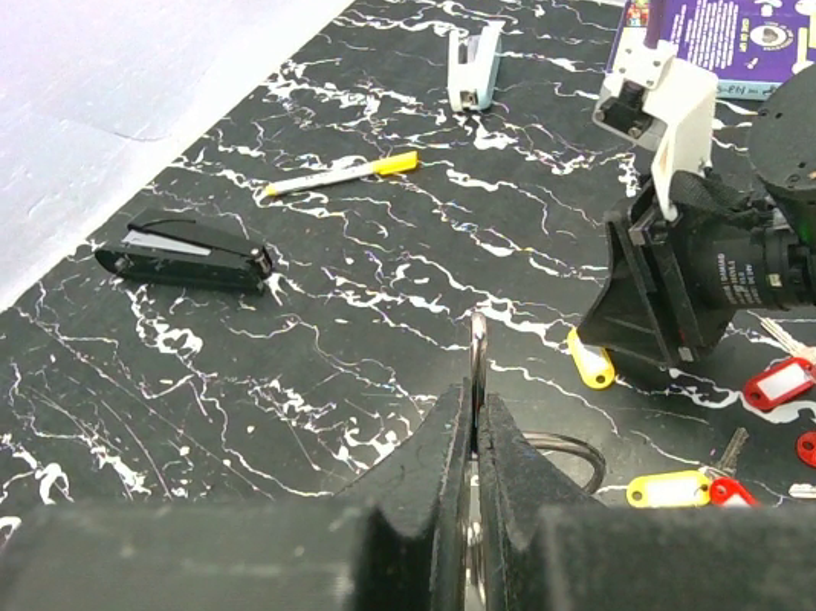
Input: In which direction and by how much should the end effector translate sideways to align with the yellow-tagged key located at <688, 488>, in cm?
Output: right 12.4
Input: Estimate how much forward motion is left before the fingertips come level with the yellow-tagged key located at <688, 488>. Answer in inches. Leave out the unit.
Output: 2.8
